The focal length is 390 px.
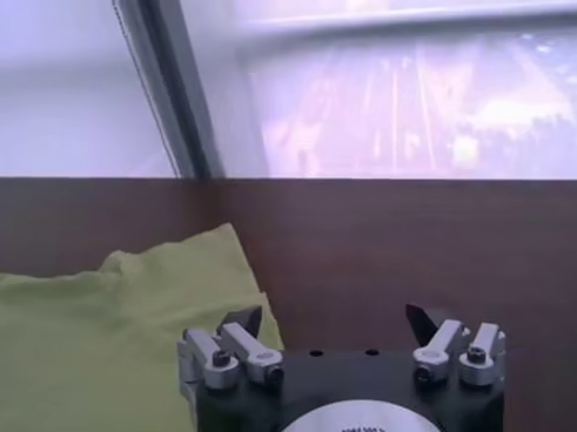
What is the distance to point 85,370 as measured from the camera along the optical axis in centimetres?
35.4

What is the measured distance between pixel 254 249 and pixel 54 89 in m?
0.57

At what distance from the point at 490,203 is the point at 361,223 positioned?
0.529 ft

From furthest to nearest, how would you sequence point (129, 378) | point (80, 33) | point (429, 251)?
point (80, 33)
point (429, 251)
point (129, 378)

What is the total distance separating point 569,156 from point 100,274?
68.8 centimetres

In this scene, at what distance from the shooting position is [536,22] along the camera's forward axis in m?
0.50

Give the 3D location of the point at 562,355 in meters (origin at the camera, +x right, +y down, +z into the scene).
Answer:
(0.221, 0.112, 0.291)

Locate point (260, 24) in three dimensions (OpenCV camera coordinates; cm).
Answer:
(-4.3, -30.2, 61.8)

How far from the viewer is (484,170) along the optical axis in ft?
2.12

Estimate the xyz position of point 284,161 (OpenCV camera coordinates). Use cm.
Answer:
(-0.5, -10.4, 74.8)

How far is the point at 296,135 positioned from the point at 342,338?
45.1cm

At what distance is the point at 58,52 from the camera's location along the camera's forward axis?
2.364 feet

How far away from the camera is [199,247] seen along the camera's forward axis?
46.6 centimetres

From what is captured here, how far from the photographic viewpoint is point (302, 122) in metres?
0.69

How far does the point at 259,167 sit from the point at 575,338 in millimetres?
590

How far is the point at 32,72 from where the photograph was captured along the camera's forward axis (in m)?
0.75

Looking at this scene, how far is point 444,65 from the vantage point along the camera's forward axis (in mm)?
570

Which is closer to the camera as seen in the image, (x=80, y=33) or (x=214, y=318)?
(x=214, y=318)

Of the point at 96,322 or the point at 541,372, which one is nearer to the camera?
the point at 541,372

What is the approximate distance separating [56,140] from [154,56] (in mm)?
301

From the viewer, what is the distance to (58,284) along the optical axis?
435mm

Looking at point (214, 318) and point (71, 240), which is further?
point (71, 240)

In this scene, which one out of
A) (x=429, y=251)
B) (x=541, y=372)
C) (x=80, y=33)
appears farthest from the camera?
(x=80, y=33)
